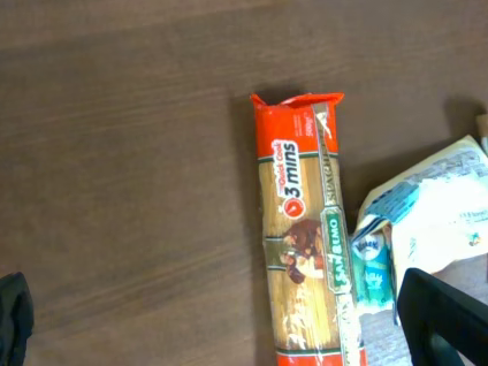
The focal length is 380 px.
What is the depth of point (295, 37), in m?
0.43
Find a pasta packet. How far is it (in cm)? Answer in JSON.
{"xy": [304, 227], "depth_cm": 35.4}
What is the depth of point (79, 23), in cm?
38.5
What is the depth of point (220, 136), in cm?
39.3
